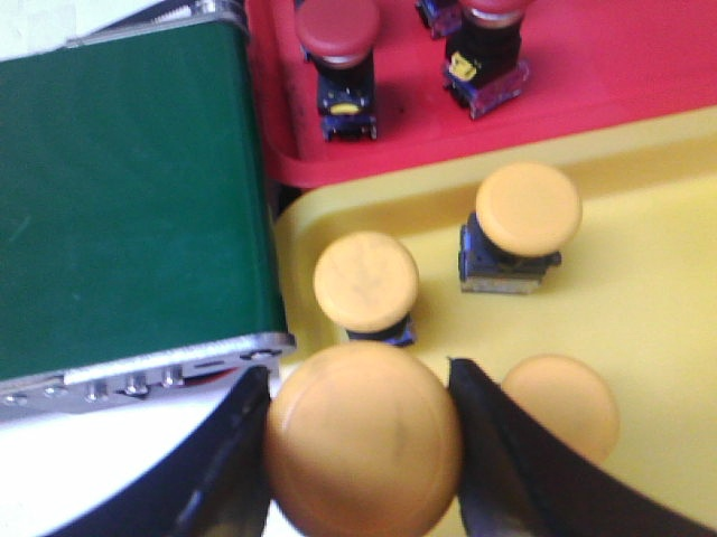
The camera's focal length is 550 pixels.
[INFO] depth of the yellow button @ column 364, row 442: 9.4 cm
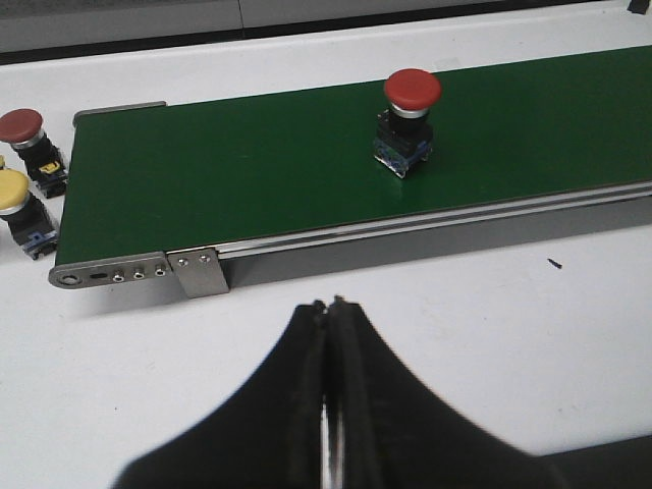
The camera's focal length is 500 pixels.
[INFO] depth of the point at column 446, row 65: 58.4 cm
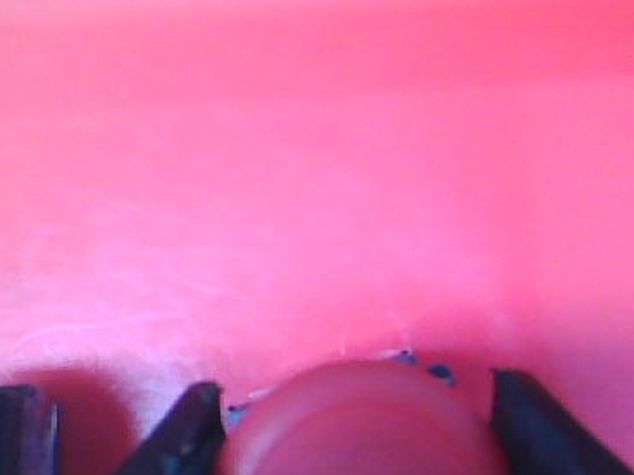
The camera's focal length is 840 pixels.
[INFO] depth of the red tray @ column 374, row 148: 20.5 cm
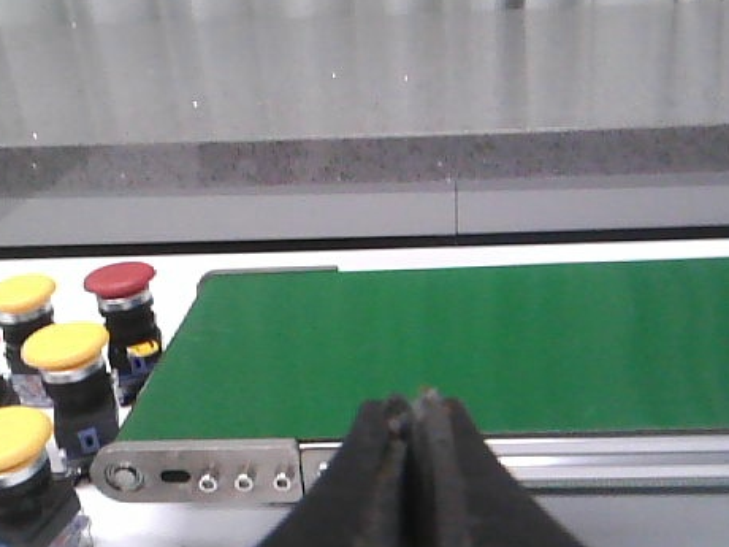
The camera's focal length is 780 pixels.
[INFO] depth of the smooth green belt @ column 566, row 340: 36.4 cm
